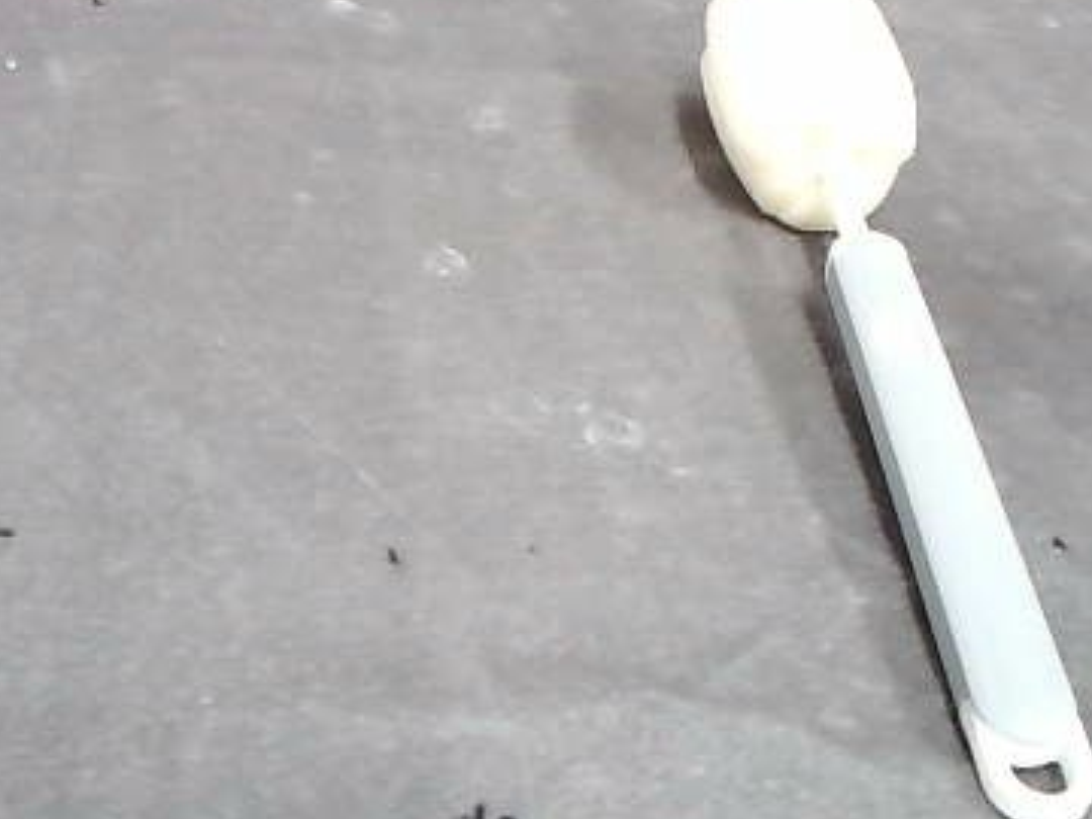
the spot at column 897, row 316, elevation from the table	0.8 inches
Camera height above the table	7.2 inches
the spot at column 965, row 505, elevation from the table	0.6 inches
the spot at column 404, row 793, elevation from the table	0.0 inches
